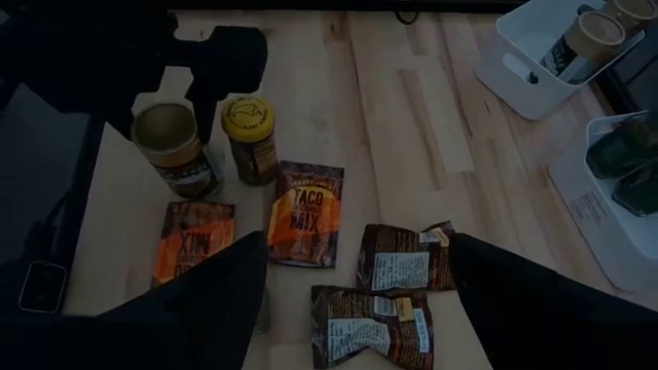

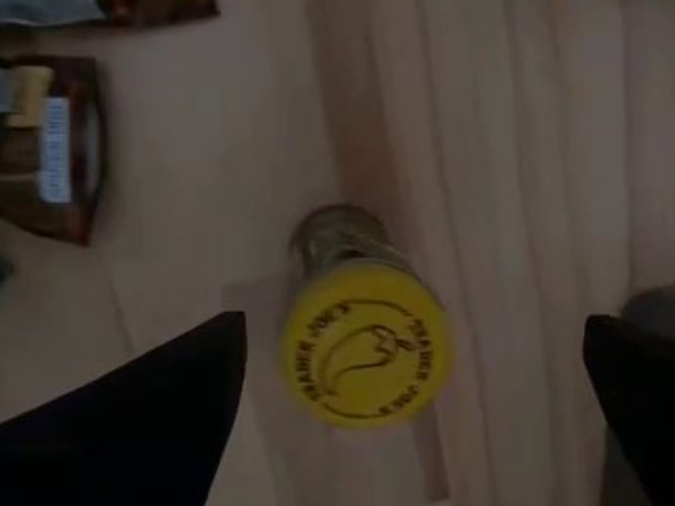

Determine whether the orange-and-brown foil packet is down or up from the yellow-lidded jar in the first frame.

Down.

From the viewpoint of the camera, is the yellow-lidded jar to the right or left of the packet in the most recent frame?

Right.

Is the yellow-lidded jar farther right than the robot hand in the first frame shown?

No.

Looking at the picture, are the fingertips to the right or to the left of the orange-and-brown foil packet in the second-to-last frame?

Right.

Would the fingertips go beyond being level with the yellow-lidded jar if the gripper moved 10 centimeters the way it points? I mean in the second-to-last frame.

No.

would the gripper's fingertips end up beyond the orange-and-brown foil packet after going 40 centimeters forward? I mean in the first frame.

Yes.

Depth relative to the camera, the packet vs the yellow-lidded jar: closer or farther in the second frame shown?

Farther.

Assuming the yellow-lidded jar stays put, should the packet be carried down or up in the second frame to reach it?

Down.

